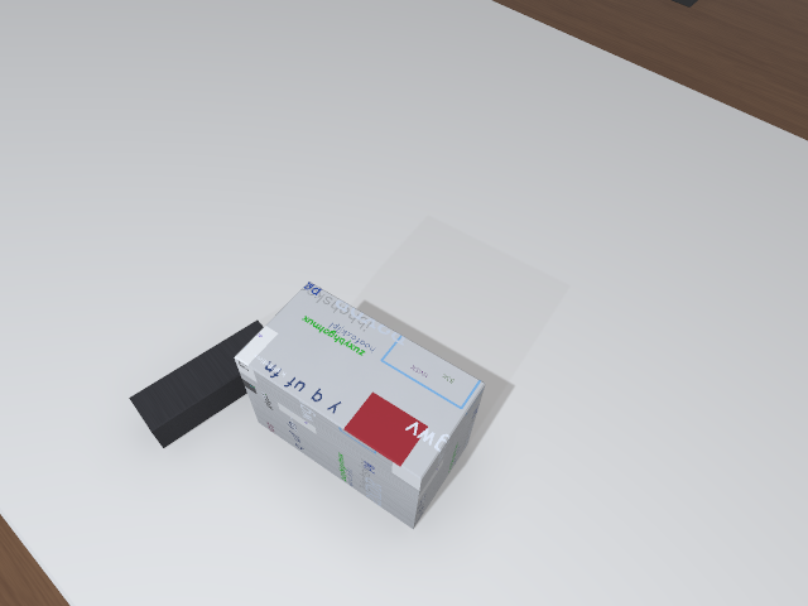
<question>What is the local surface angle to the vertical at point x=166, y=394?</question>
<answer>~90°</answer>
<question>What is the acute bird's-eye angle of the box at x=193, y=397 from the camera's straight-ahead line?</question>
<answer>~47°</answer>
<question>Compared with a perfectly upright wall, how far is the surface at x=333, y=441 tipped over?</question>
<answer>~0°</answer>
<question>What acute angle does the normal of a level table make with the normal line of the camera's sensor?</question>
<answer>~36°</answer>
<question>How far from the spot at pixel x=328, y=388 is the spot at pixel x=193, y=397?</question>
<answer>~3.8 inches</answer>
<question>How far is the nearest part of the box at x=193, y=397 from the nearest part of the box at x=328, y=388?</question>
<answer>~0.4 inches</answer>
